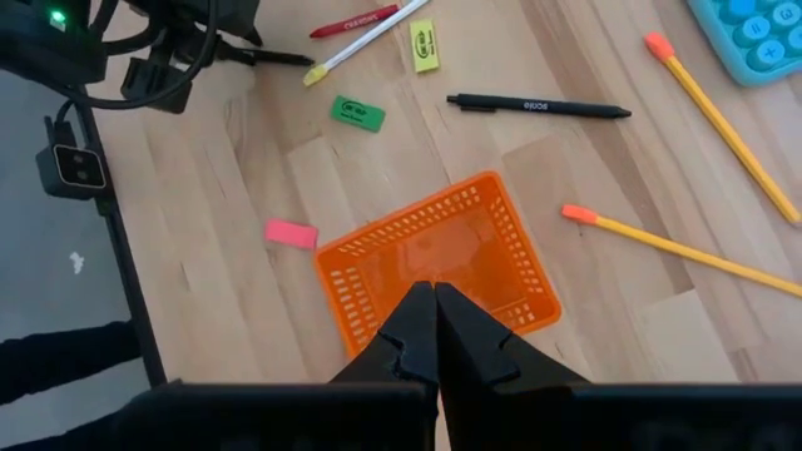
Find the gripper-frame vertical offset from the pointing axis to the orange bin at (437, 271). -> Down by 3.9 in.
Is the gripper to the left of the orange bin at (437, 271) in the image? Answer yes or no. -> Yes.
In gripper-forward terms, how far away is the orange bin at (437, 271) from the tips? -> Roughly 8.5 in.
